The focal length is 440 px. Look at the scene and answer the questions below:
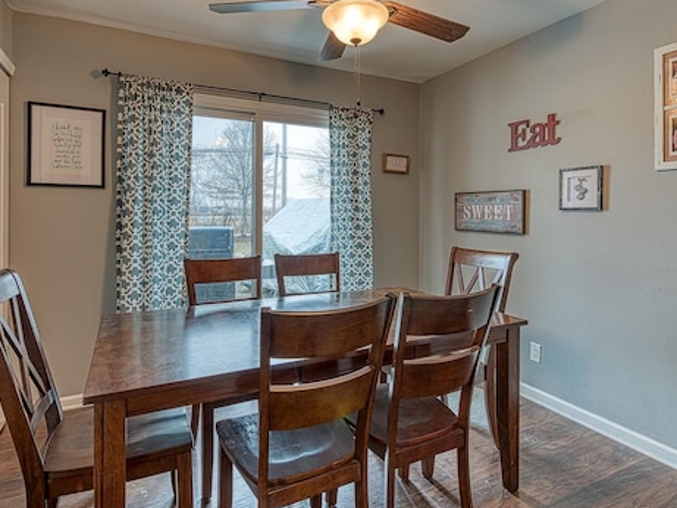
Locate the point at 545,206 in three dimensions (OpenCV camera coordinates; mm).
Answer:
(1390, -327, 2882)

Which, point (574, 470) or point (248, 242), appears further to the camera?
point (248, 242)

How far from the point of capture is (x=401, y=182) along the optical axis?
3.98m

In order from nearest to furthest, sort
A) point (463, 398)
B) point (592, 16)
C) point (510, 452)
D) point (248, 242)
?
point (463, 398)
point (510, 452)
point (592, 16)
point (248, 242)

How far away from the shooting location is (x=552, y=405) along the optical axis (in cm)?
293

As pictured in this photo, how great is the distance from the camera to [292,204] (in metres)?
3.56

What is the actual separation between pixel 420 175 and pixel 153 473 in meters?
3.23

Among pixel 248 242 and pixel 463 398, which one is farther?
pixel 248 242

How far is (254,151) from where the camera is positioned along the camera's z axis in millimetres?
3341

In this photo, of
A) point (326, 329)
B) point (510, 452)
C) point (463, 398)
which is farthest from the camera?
point (510, 452)

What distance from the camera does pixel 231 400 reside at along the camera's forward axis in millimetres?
1642

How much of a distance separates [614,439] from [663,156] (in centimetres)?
160

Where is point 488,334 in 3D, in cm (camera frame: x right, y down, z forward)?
(60, 31, 177)

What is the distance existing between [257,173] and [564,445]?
2666mm

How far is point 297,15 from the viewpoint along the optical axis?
2617mm

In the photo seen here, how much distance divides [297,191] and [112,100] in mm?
1464

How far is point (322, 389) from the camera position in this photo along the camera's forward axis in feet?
4.34

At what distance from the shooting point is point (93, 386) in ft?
4.21

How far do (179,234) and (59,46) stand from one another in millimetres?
1398

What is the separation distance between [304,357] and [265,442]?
0.29 meters

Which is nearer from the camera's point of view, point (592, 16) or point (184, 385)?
point (184, 385)

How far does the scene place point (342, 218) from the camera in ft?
11.8

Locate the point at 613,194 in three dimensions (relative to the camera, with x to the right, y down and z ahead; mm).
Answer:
(1589, -350, 2473)
